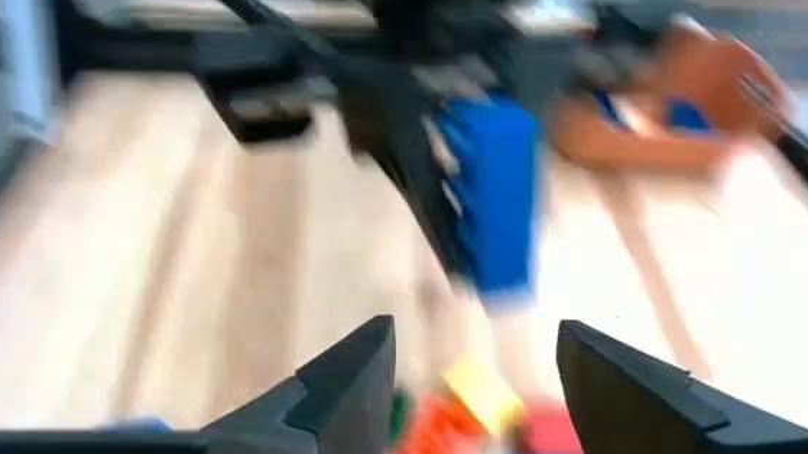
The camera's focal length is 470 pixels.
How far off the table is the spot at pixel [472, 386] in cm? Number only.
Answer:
1.9
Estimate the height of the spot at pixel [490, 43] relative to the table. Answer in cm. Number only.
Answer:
19.8
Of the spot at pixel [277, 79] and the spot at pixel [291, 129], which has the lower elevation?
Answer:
spot at pixel [291, 129]
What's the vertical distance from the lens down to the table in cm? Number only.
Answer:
28.5
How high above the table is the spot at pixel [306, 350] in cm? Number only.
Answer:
0.0
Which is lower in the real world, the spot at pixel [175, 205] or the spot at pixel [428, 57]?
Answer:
spot at pixel [175, 205]
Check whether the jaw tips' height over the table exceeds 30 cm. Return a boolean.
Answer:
False
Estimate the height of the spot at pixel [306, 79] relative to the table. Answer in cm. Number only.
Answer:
18.5
